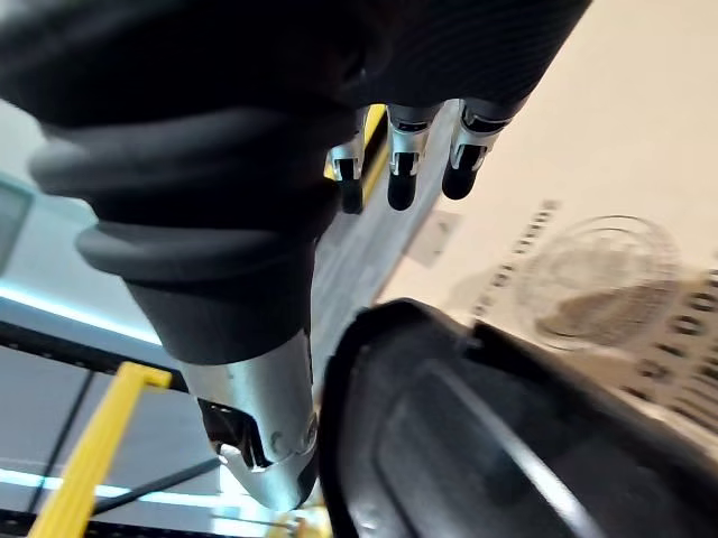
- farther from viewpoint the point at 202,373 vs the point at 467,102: the point at 467,102
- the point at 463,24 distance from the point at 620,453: 11.7 cm
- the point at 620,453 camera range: 9.6 cm
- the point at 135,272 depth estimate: 5.5 cm
